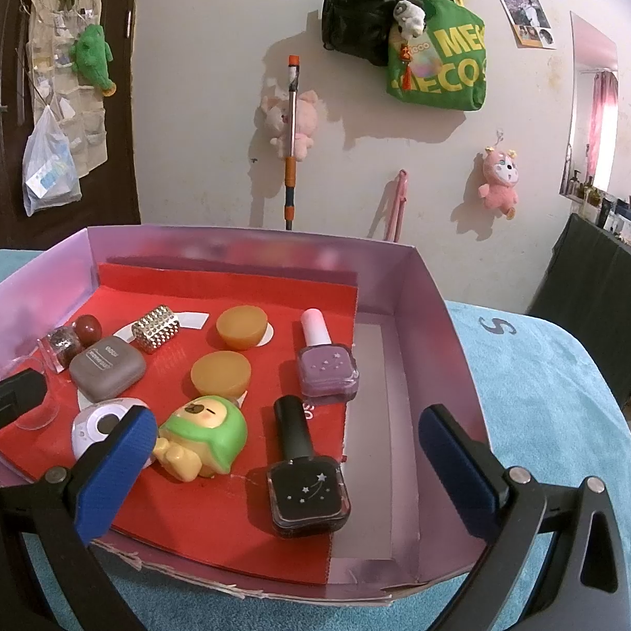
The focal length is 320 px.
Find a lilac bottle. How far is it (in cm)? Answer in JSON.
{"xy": [327, 367], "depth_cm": 18.5}
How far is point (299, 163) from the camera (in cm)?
102.4
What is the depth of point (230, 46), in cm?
79.9
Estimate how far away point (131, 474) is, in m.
0.082
